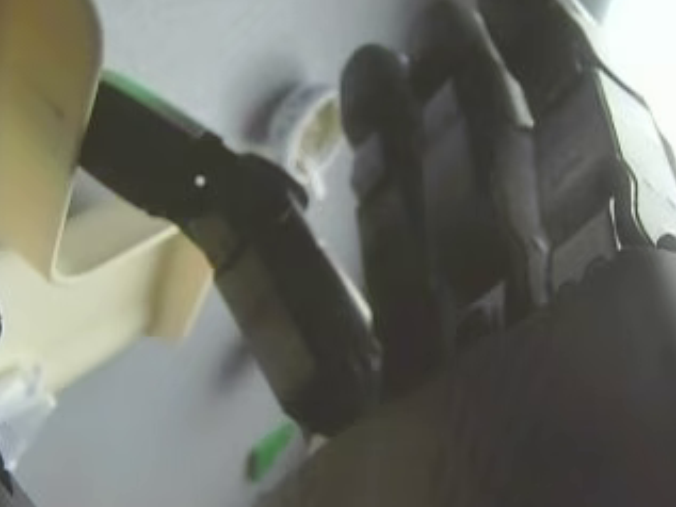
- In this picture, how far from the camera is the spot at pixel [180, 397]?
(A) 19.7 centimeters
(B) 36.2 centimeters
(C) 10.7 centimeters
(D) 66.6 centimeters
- B
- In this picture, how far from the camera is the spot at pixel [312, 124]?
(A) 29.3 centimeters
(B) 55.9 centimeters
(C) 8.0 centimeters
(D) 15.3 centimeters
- A
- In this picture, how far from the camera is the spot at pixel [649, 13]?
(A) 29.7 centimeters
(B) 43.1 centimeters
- A
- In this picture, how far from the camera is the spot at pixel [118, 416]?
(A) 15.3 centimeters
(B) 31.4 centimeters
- B
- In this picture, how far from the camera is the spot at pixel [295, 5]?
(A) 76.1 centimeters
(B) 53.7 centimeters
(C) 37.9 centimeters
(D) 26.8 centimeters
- D
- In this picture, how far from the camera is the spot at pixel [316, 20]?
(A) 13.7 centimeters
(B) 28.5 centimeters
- B
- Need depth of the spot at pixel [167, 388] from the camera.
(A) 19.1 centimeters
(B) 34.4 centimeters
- B
